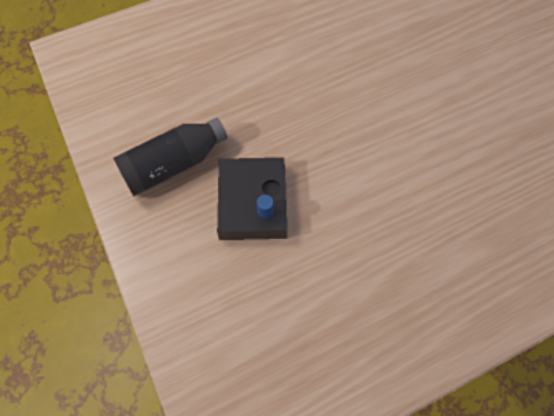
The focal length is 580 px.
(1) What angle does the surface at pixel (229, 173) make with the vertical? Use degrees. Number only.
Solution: 90
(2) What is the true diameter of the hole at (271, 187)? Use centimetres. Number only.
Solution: 2.2
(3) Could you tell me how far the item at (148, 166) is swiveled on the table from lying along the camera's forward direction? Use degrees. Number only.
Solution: 60
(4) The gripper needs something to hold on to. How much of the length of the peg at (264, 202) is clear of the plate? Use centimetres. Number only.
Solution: 2.3
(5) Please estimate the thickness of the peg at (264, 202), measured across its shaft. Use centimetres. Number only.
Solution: 1.8
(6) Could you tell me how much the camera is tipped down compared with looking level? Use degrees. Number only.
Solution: 64
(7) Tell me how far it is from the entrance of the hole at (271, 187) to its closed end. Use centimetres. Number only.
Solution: 0.7
